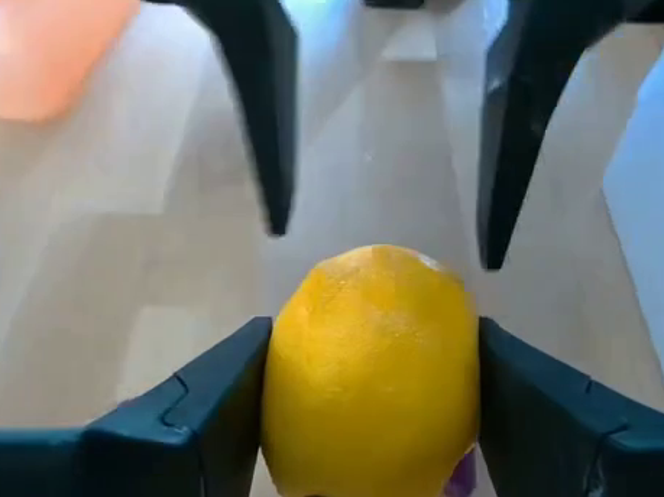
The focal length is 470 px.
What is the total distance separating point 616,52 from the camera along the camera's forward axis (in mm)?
290

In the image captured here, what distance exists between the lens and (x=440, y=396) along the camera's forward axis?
0.08m

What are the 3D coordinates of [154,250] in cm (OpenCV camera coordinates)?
(-8.0, 0.1, 21.1)

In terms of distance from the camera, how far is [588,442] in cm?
5.9

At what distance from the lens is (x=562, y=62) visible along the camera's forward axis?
11.9cm

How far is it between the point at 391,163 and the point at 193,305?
11.9 cm

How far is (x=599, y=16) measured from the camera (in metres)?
0.11

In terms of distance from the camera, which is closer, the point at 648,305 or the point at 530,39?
the point at 530,39

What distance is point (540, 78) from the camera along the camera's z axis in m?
0.12

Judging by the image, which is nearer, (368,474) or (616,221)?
(368,474)

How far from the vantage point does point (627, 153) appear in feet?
0.80

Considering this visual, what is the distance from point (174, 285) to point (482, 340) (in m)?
0.15

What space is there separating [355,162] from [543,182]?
9.4 centimetres

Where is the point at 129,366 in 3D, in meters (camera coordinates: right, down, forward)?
(-0.079, 0.046, 0.181)

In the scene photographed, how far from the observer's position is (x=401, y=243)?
21.3 cm

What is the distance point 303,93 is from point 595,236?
17.0 cm

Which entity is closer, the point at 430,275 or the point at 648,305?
the point at 430,275

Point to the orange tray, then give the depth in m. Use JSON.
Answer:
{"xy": [0, 57], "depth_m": 0.222}

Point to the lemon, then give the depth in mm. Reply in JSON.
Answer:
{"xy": [368, 370], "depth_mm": 78}
